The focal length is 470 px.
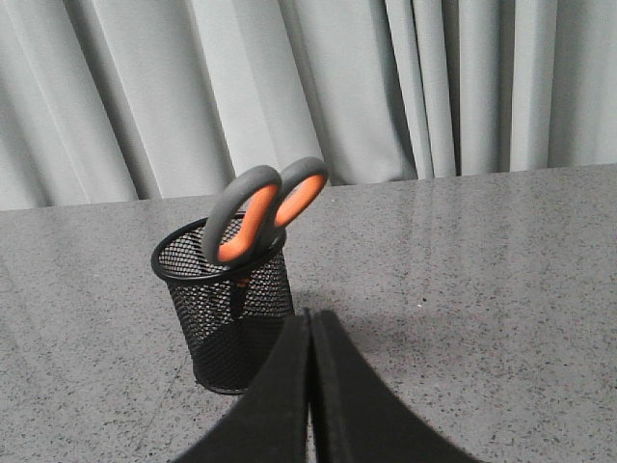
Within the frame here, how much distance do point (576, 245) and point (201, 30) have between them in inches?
18.76

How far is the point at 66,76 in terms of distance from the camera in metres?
0.627

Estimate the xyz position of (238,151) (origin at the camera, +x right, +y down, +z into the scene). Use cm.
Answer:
(-10.1, -9.6, 64.8)

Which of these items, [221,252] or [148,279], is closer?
[221,252]

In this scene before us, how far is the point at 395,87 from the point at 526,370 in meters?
0.403

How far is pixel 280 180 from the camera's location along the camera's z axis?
22.7cm

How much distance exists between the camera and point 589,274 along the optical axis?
0.376m

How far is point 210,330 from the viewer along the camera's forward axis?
296mm

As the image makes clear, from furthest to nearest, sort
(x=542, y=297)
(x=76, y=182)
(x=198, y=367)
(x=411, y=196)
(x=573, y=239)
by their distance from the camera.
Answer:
(x=76, y=182), (x=411, y=196), (x=573, y=239), (x=542, y=297), (x=198, y=367)

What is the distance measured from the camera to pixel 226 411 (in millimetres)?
307

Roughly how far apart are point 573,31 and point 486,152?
0.516 feet

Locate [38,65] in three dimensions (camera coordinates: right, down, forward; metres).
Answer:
(-0.352, -0.201, 0.612)

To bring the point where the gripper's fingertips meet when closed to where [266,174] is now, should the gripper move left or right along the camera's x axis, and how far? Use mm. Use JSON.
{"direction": "left", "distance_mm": 22}

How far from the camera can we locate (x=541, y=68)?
52.5 centimetres

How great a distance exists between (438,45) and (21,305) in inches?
20.48

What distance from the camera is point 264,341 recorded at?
0.309m

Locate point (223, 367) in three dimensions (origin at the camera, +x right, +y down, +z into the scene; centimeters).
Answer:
(-5.8, 9.5, 31.0)

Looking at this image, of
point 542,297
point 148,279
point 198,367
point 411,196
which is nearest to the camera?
point 198,367

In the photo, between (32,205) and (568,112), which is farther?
(32,205)

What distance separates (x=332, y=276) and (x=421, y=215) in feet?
0.460

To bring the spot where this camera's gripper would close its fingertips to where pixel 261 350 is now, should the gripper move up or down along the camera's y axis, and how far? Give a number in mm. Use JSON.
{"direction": "down", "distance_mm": 53}

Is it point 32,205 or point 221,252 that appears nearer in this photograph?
point 221,252

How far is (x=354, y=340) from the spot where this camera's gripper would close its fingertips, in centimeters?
24.0

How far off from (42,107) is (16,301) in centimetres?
34.2

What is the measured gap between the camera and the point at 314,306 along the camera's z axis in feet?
1.291

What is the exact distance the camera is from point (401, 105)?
2.018 ft

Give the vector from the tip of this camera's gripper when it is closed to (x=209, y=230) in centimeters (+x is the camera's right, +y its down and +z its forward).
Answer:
(-5.0, -2.8, 11.0)
